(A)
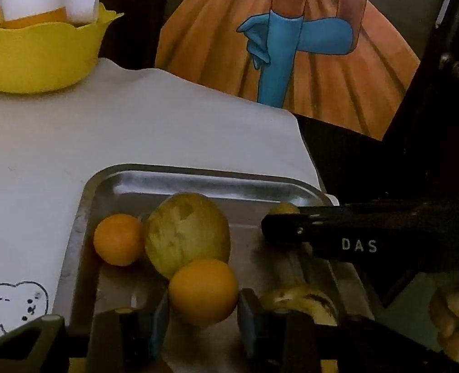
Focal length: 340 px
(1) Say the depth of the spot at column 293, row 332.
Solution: 8.7 centimeters.
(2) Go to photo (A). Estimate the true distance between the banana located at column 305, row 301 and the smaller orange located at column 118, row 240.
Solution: 11.2 centimeters.
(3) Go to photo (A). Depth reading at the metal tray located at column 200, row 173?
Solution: 28.2 centimeters.
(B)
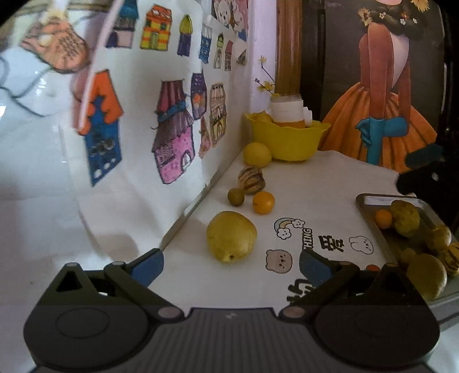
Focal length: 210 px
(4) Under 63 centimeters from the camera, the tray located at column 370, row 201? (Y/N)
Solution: Y.
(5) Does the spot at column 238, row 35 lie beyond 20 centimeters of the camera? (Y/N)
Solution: Y.
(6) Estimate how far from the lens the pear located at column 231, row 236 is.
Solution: 21.1 centimeters.
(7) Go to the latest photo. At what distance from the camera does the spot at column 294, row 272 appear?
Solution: 22.3 centimeters.
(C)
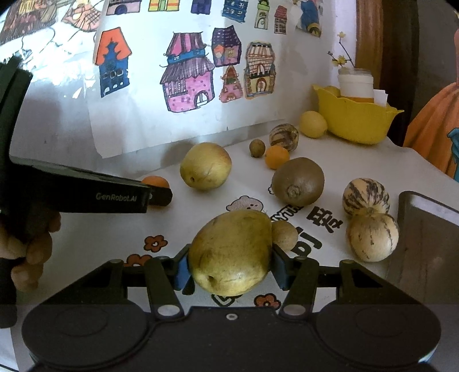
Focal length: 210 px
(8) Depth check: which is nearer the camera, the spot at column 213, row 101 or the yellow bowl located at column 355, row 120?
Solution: The spot at column 213, row 101.
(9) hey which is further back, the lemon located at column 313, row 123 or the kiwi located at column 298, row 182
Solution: The lemon.
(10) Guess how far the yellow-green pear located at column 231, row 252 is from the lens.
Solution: 10.7 centimeters.
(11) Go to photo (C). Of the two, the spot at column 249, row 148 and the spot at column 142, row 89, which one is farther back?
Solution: The spot at column 249, row 148.
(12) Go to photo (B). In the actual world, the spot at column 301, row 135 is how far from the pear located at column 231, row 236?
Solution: 32.1 centimeters.
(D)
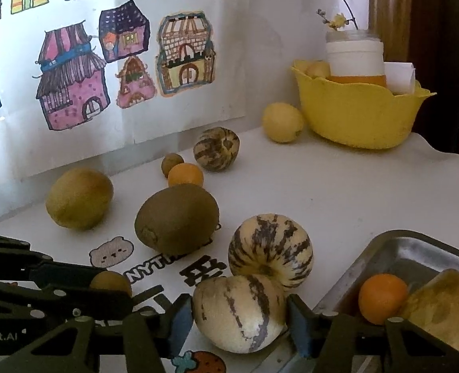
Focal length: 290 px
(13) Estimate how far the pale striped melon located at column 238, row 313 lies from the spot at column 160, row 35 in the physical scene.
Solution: 31.4 centimeters.
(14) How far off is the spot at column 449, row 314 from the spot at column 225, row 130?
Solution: 28.1 centimeters.
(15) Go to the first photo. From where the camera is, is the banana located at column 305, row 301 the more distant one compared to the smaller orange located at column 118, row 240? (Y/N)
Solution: N.
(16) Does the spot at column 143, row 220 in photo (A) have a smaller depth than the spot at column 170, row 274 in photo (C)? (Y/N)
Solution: N.
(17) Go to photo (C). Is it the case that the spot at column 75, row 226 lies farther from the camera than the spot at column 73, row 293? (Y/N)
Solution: Y.
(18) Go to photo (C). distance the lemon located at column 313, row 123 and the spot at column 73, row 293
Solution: 43.7 centimeters.
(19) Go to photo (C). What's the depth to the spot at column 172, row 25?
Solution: 19.3 centimeters.
